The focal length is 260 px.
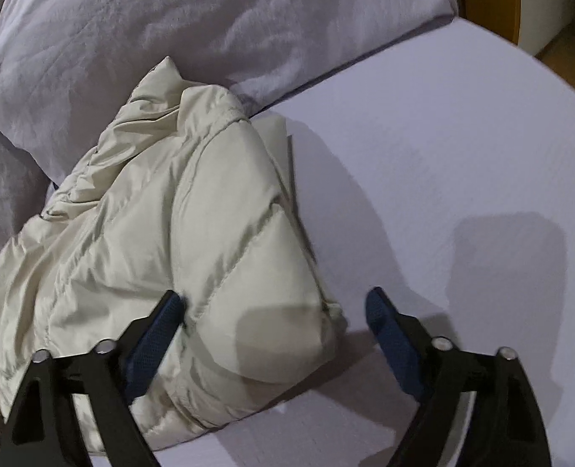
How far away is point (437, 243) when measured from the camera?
9.3cm

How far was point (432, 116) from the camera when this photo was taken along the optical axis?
0.11m

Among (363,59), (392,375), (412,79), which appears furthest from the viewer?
(363,59)

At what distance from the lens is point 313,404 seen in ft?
0.29

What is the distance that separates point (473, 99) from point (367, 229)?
10.5cm

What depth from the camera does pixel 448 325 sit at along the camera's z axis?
0.08 meters

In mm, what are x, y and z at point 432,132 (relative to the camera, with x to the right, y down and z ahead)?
(75, -50, 110)

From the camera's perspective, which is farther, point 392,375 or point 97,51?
point 97,51

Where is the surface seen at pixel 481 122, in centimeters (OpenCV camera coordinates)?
(10.5, -5.7, 10.0)

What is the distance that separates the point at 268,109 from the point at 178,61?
79 mm

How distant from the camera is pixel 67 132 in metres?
0.15

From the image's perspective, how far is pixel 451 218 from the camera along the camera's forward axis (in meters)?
0.09

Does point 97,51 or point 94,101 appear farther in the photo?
point 94,101

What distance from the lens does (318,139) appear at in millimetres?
135

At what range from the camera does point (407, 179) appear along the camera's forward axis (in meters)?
0.11

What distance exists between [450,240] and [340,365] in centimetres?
6.7

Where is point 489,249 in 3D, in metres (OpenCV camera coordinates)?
(0.083, 0.008, 0.083)

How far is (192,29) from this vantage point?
0.424ft

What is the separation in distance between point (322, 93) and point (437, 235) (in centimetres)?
11.2

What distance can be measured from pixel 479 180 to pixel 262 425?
5.71 inches

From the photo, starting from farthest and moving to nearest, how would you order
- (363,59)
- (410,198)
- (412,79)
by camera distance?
(363,59) → (412,79) → (410,198)

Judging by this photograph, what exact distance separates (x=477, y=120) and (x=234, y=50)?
16.5 centimetres

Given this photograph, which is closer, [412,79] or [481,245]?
[481,245]
